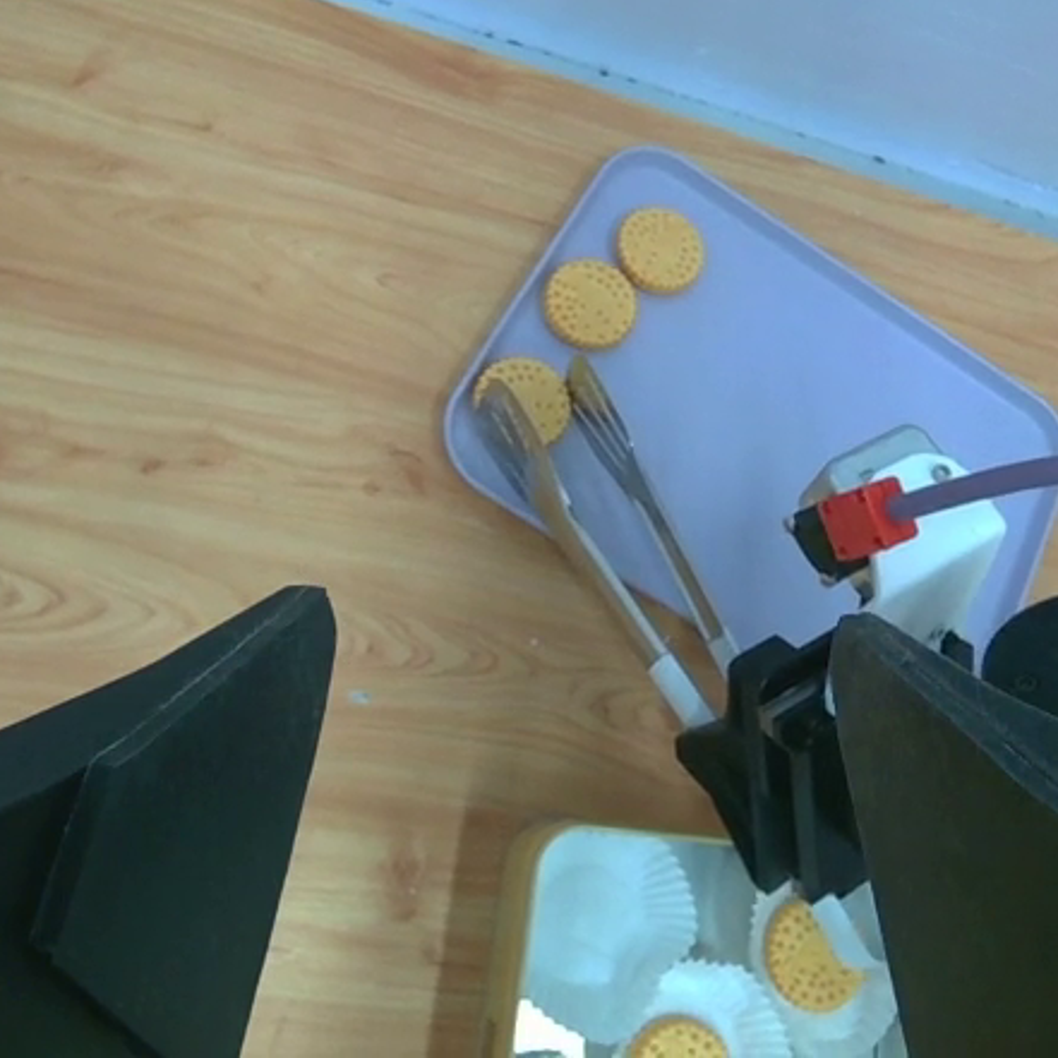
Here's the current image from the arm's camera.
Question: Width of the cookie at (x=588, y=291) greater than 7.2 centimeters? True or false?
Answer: False

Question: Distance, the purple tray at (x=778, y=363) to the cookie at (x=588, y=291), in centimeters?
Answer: The real-world distance between the purple tray at (x=778, y=363) and the cookie at (x=588, y=291) is approximately 11.0 centimeters.

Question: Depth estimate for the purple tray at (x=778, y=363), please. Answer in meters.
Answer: The camera is separated from the purple tray at (x=778, y=363) by 0.553 meters.

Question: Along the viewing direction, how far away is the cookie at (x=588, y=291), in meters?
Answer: In this image, the depth of the cookie at (x=588, y=291) is roughly 0.523 meters.

